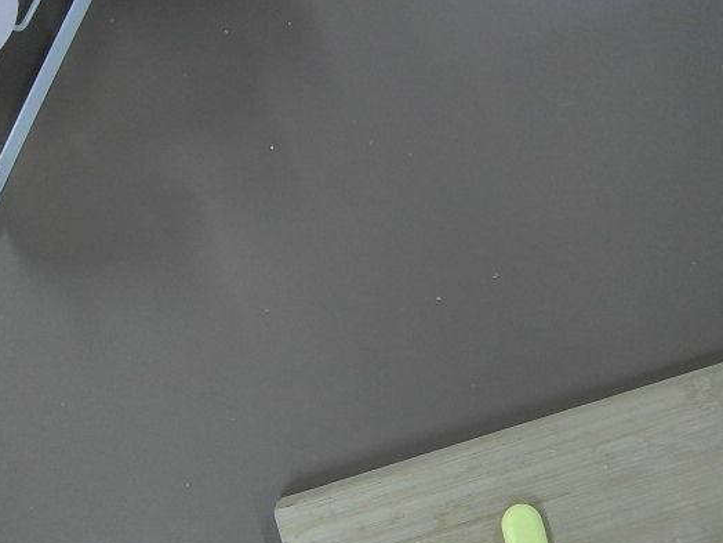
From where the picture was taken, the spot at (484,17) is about 38.7 cm away.
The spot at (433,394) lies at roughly 37.4 cm from the camera.
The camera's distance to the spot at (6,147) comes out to 38.1 cm.
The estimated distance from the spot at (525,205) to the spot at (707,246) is 10.7 cm.
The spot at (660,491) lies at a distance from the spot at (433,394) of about 13.0 cm.
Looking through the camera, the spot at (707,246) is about 37.6 cm away.
